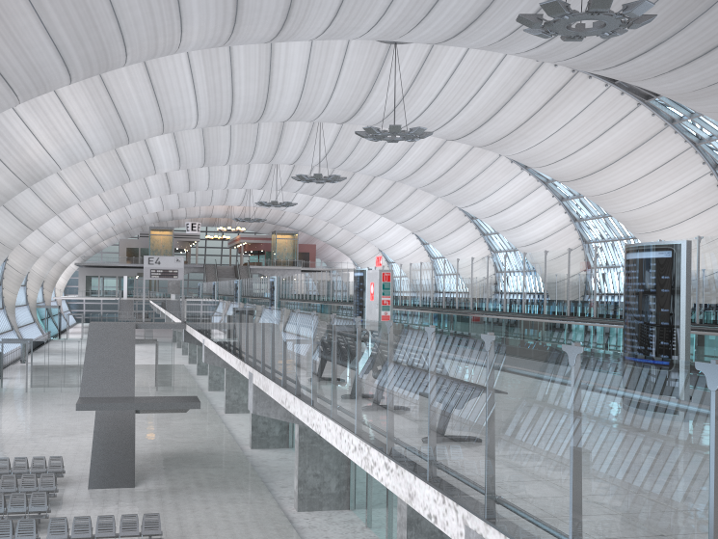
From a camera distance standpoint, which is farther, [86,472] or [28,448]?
[28,448]

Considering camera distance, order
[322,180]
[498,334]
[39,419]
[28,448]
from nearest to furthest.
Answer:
[498,334]
[28,448]
[39,419]
[322,180]

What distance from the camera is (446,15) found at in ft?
109

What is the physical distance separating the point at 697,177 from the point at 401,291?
106 feet

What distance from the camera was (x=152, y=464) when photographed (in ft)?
99.3

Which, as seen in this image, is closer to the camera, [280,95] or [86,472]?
[86,472]

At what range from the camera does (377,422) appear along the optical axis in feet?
23.0

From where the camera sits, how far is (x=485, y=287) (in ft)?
67.4

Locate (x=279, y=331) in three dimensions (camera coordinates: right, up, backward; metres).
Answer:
(-1.08, -0.85, -11.67)

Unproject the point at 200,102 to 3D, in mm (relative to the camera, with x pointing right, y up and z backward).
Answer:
(-8653, 9117, -46681)

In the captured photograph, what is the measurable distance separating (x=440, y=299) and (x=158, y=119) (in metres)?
28.7

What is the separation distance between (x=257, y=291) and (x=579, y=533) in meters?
54.3

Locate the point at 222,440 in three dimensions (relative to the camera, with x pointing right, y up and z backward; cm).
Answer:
(-573, -714, -3549)

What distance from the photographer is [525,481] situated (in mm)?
4374

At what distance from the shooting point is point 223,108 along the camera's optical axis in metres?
48.0

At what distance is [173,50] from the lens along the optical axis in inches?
1298

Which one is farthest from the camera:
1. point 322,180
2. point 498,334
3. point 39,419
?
point 322,180

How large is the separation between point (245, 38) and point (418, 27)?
694cm

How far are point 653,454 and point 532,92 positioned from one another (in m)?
47.4

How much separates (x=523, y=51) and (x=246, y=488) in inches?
887

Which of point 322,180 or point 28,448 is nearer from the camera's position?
point 28,448

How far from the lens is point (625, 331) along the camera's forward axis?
9.79m

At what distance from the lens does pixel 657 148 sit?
168 ft
